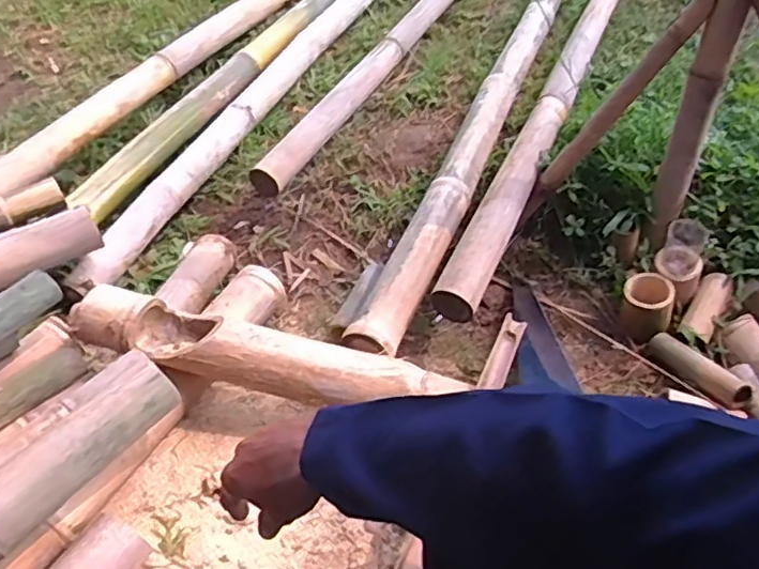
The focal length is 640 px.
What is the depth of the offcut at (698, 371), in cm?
97.9
